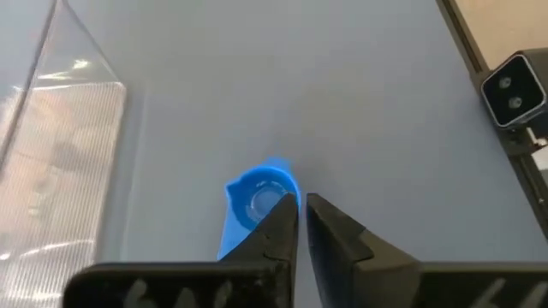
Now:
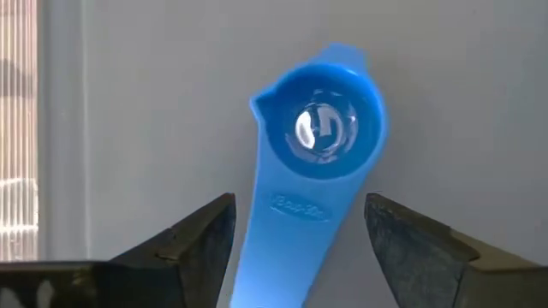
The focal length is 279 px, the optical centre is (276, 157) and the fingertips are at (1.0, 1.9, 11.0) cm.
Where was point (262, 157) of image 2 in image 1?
[228, 221]
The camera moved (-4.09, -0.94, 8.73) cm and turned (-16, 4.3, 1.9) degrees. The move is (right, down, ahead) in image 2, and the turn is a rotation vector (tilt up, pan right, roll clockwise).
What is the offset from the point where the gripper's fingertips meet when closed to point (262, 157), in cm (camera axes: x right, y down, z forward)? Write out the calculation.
In image 1: (228, 221)
Lens distortion: small
Corrected for the turn = (228, 221) rotated by (16, -4.3, -1.9) degrees = (208, 144)
Disparity in x = 208 - 262 = -54 px
Pixels from centre = 208 - 276 = -68 px
Depth = (focal length * move right - pixels from centre * move ahead) / disparity = (279 * (-4.09) - (-68) * 8.73) / (-54) = (-1141.11 - (-593.64)) / (-54) = -547.47 / (-54) = 10.1 cm
Right of the camera = (x - centre x) * depth / focal length = (262 - 276) * 10.1 / 279 = -0.5 cm
Down from the camera = (y - centre y) * depth / focal length = (157 - 157) * 10.1 / 279 = 0.0 cm
Offset = (right, down, depth) - fingertips = (-0.5, 0.0, 10.1) - (1.0, 1.9, 11.0) = (-1.5, -1.9, -0.9) cm
Between the fingers? no
